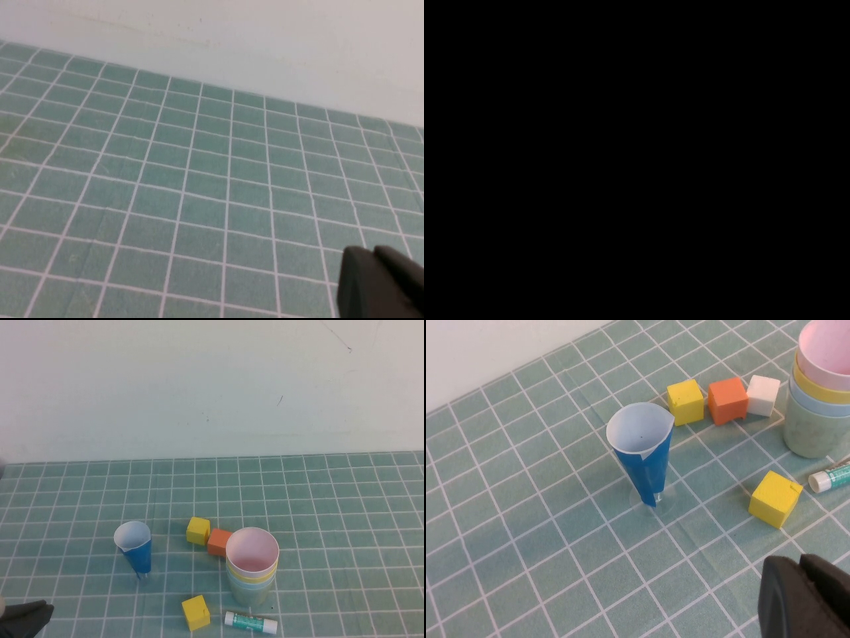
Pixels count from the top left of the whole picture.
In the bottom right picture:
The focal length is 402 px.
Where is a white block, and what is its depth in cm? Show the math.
Position in the image: (763, 394)
Endpoints: (757, 415), (765, 377)
Apparent size = sqrt((765 - 757)^2 + (415 - 377)^2) = 39 px
True size ≈ 4.4 cm
Depth = focal length * true size / apparent size = 402 * 4.4 / 39 = 45.4 cm
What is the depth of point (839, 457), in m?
0.439
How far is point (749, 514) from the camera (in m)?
0.417
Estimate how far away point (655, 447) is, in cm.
32.2
